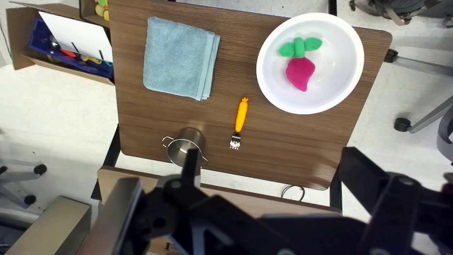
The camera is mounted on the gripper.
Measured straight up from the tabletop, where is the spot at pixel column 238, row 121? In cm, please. ~1.5 centimetres
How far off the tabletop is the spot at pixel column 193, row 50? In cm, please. ~2.5 centimetres
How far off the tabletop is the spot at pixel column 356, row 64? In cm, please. ~6.5 centimetres
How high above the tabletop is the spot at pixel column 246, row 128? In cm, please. ~0.0 centimetres
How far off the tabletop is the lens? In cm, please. ~59.9 centimetres
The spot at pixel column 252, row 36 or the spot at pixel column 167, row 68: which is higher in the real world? the spot at pixel column 167, row 68
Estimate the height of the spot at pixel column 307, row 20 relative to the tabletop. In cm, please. ~5.7 centimetres
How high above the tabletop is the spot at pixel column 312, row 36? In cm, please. ~1.8 centimetres
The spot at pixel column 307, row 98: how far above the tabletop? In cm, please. ~4.3 centimetres
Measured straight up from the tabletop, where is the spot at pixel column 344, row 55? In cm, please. ~4.1 centimetres
